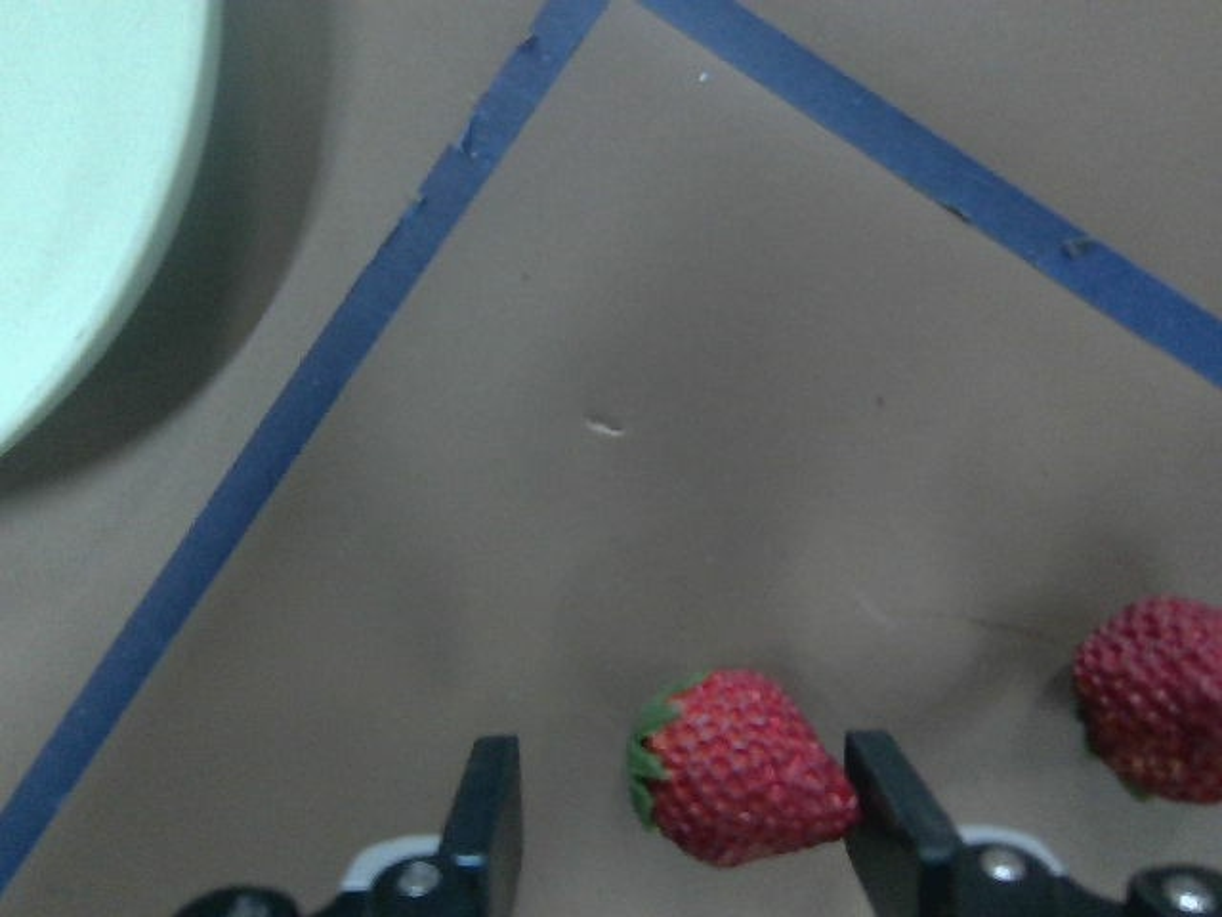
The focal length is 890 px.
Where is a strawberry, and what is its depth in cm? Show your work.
Pixel: (736, 778)
Endpoints: (633, 793), (819, 743)
Size in the image = √((819 - 633)² + (793 - 743)²) = 193 px
Actual size ≈ 3.2 cm
Depth = focal length × actual size / size in the image = 890 × 3.2 / 193 = 14.8 cm
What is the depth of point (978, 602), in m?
0.16
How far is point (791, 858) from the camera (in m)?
0.16
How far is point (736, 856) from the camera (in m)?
0.14
